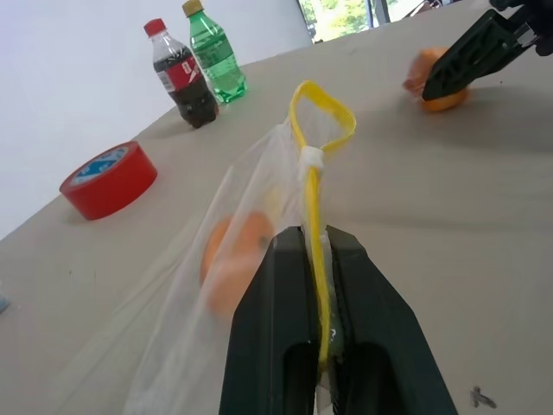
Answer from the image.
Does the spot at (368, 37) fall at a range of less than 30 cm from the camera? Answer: no
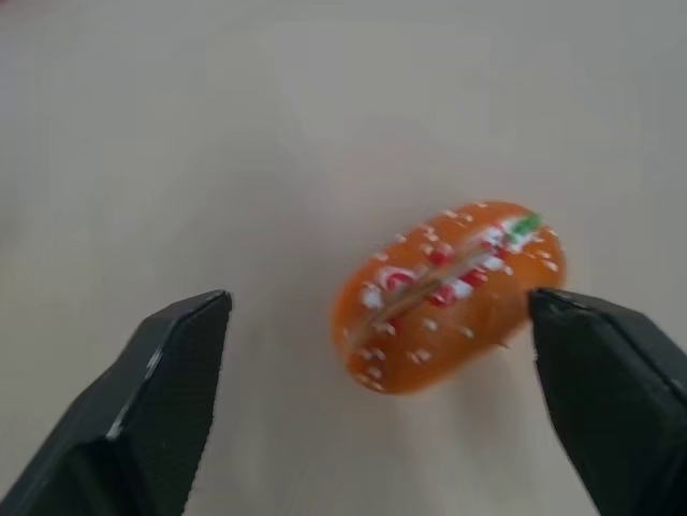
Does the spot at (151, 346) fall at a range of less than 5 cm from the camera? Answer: no
